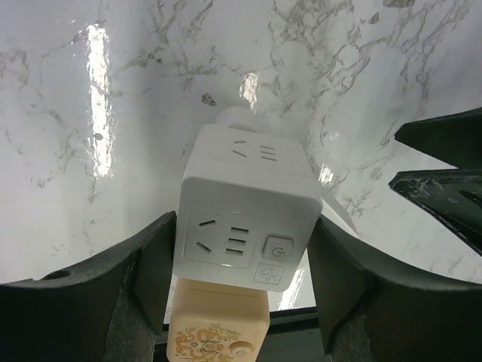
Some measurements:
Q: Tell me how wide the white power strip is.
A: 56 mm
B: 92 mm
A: A
